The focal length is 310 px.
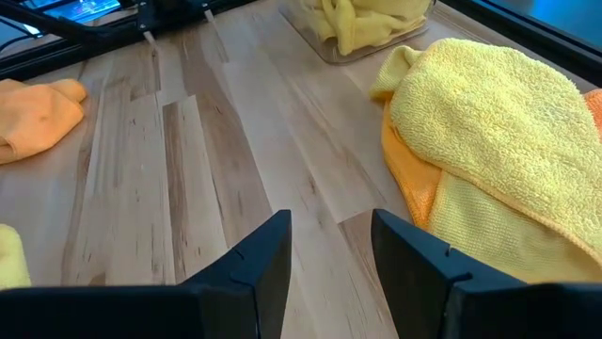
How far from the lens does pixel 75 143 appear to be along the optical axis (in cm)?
37.0

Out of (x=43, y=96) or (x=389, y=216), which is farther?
(x=43, y=96)

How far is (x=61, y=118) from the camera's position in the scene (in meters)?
0.380

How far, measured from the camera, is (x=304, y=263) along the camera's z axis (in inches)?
8.90

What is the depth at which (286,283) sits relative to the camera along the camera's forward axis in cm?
9.2

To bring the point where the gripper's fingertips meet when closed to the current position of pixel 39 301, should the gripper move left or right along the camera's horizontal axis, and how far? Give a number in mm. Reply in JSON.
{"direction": "left", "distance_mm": 41}

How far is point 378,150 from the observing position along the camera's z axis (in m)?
0.281

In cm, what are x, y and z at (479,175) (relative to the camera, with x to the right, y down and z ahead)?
(11.5, 0.3, 20.2)

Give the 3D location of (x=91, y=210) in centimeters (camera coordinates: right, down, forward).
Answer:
(-21.1, 3.8, 29.7)

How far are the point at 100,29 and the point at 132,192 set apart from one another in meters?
0.376

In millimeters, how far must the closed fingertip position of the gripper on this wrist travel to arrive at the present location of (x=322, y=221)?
138

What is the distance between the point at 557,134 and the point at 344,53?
23.2 cm

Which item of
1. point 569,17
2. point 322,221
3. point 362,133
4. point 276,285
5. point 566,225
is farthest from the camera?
point 569,17

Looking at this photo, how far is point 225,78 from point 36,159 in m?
0.247

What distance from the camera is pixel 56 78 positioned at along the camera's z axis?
1.600 feet

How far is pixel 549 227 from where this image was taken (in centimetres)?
17.6

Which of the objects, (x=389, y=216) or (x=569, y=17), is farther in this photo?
(x=569, y=17)

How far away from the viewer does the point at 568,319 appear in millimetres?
36

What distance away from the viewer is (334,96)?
34.1 cm

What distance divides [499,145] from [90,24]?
659 millimetres

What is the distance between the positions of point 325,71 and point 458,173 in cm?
22.0

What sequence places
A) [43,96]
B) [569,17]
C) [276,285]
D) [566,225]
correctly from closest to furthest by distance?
[276,285] < [566,225] < [569,17] < [43,96]

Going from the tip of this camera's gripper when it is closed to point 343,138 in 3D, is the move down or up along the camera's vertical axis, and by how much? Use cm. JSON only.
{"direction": "up", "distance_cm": 5.1}

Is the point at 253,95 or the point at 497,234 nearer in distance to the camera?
the point at 497,234

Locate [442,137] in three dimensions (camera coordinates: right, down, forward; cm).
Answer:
(10.1, -2.5, 22.6)

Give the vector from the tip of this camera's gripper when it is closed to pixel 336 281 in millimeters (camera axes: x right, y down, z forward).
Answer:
(11, 58, 105)

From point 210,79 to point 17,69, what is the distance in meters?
0.355
